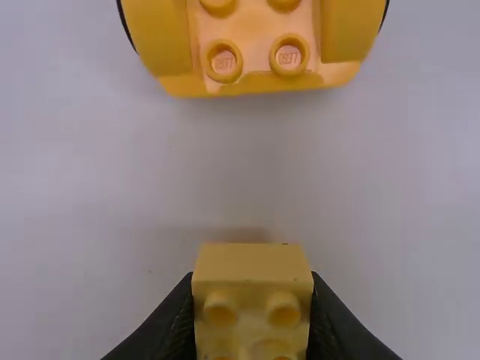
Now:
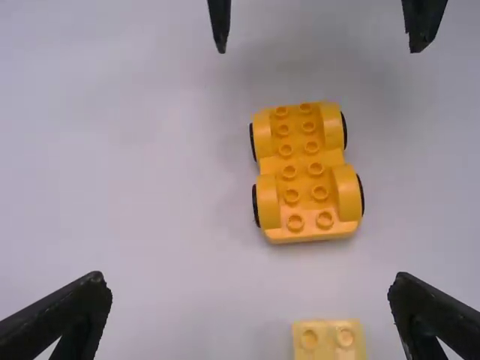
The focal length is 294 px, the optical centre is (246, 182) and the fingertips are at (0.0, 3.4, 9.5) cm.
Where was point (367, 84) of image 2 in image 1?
out of view
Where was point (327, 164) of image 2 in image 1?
out of view
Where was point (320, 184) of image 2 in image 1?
out of view
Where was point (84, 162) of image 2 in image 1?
out of view
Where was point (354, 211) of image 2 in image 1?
[357, 39]
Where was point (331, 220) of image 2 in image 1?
[302, 59]
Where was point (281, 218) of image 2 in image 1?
[193, 49]
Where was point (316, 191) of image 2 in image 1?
out of view
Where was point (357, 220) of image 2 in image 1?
[360, 59]
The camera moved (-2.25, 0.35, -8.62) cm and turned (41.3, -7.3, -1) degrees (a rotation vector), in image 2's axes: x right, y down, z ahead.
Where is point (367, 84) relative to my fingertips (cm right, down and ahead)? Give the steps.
In image 1: out of view, so can't triangulate
Estimated depth ~ 22.8 cm
Right of the camera = (x - centre x) * depth / focal length = (367 - 246) * 22.8 / 294 = 9.4 cm
Down from the camera = (y - centre y) * depth / focal length = (84 - 182) * 22.8 / 294 = -7.6 cm
Offset = (right, down, depth) - fingertips = (9.4, -7.6, 22.8) - (0.0, 3.4, 9.5) = (9.4, -11.0, 13.3) cm
Between the fingers? no
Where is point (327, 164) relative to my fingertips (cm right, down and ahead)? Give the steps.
In image 1: out of view, so can't triangulate
Estimated depth ~ 17.5 cm
Right of the camera = (x - centre x) * depth / focal length = (327 - 246) * 17.5 / 294 = 4.8 cm
Down from the camera = (y - centre y) * depth / focal length = (164 - 182) * 17.5 / 294 = -1.1 cm
Offset = (right, down, depth) - fingertips = (4.8, -1.1, 17.5) - (0.0, 3.4, 9.5) = (4.8, -4.5, 8.0) cm
Between the fingers? no
